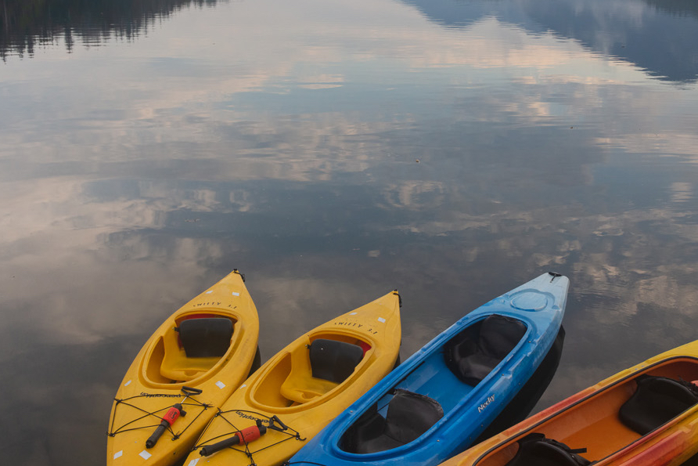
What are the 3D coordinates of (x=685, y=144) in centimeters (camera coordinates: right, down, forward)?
(1024, -268, 1876)

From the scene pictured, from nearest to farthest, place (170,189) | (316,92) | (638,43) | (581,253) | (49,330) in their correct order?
(49,330)
(581,253)
(170,189)
(316,92)
(638,43)

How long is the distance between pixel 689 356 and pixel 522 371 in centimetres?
229

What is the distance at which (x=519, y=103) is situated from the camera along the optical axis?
23437 mm

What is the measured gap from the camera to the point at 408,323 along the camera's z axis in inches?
410

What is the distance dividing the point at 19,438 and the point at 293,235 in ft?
20.5

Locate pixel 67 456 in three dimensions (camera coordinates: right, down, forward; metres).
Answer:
(-3.24, 2.56, 7.87)

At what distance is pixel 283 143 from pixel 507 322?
1097cm

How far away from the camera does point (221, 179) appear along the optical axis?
16047mm

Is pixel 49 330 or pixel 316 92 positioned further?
pixel 316 92

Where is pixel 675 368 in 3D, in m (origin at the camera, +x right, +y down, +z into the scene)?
(4.42, 1.82, 8.61)

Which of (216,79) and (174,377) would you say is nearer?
(174,377)

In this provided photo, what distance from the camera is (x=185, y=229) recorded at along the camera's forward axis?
44.1ft

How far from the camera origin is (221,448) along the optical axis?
723 cm

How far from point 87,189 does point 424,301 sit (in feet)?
29.6

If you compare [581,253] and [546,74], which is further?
[546,74]

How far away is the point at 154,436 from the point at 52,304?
455 cm

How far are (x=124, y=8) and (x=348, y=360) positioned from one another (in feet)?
205

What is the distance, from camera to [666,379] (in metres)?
8.15

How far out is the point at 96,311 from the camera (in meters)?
10.7

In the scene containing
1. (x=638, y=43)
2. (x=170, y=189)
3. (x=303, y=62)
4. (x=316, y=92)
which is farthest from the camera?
(x=638, y=43)

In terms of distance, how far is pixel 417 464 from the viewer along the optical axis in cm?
704

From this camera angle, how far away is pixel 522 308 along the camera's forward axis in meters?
9.73
